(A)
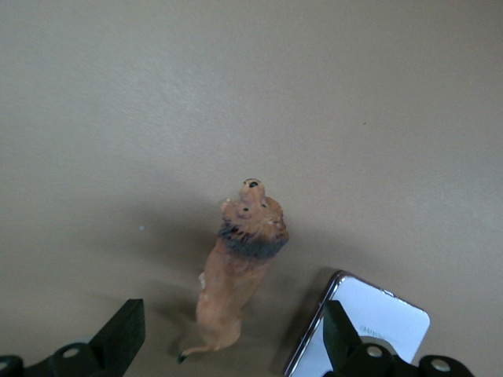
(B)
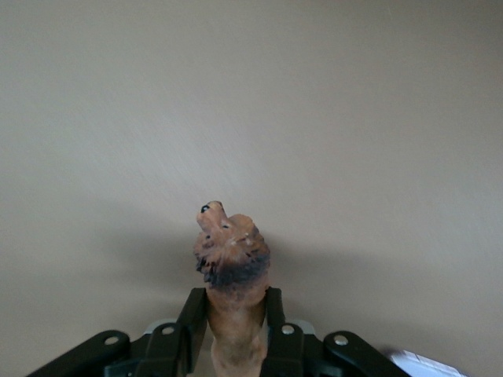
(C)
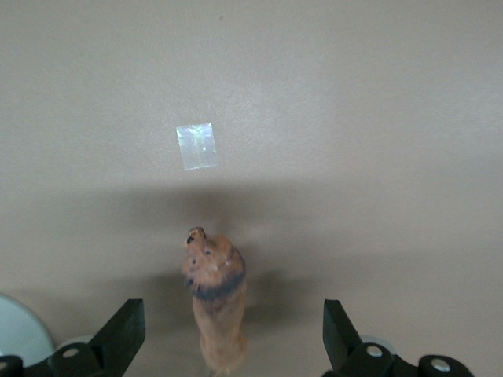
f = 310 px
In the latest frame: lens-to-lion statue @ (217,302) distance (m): 0.154
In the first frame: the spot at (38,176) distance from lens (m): 0.189
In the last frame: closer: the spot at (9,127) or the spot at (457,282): spot at (9,127)
